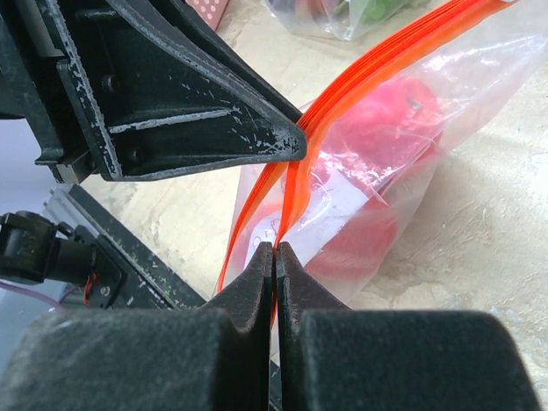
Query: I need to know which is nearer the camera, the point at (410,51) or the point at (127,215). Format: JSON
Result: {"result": "point at (410,51)"}
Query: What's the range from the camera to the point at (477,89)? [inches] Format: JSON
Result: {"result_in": 11.4}
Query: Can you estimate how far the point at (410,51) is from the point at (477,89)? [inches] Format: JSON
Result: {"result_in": 7.6}
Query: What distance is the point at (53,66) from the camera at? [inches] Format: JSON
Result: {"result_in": 4.9}
